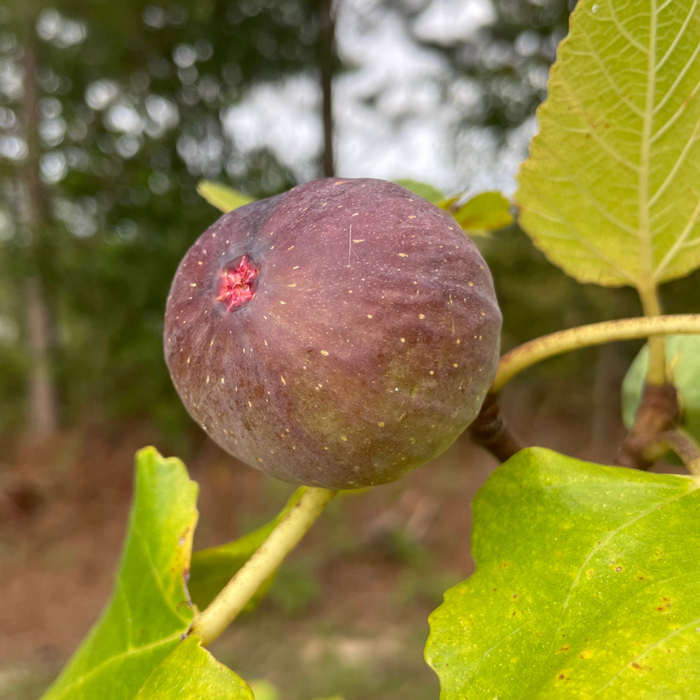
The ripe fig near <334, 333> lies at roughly 124 mm from the camera.
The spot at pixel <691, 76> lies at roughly 137 mm from the camera.
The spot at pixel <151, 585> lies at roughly 153 mm from the camera.
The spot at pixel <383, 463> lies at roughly 130 mm from the camera.
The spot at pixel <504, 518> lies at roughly 136 mm from the camera.
